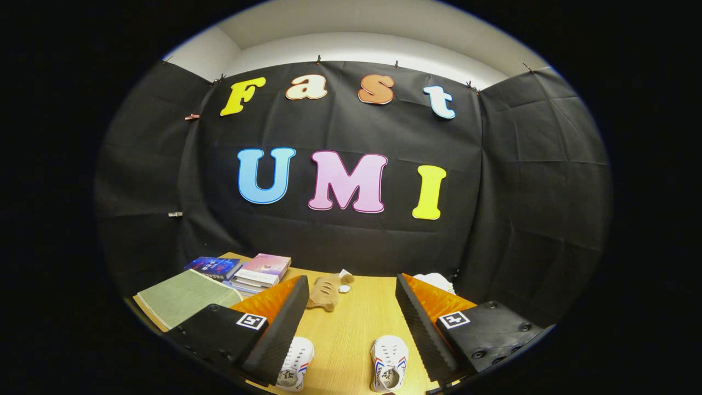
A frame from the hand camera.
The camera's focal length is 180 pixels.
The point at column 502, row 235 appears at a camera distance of 77.1 cm.
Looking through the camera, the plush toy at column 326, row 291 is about 53.6 cm away.
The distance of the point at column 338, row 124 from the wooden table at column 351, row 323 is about 98.5 cm.
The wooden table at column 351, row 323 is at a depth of 43.0 cm.
